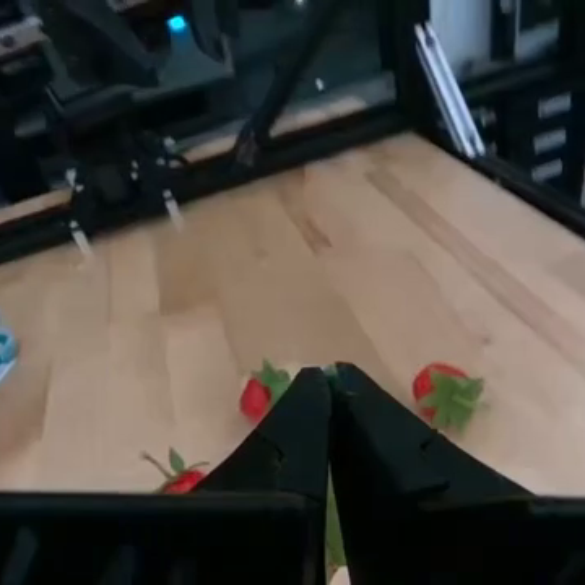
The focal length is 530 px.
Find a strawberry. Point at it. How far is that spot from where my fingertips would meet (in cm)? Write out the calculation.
Where the fingertips would meet: at (328, 390), depth: about 11.0 cm
Strawberry: at (446, 390), depth: about 28.0 cm
Ahead = object depth - fingertip depth = 28.0 - 11.0 = 17.0 cm
Right of the fingertips: about 7.9 cm
Down from the fingertips: about 3.0 cm
Total distance = sqrt(ahead^2 + right^2 + down^2) = sqrt(17.0^2 + 7.9^2 + 3.0^2) = 19.0 cm
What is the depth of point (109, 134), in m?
0.550
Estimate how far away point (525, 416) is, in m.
0.290
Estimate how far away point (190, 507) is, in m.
0.035
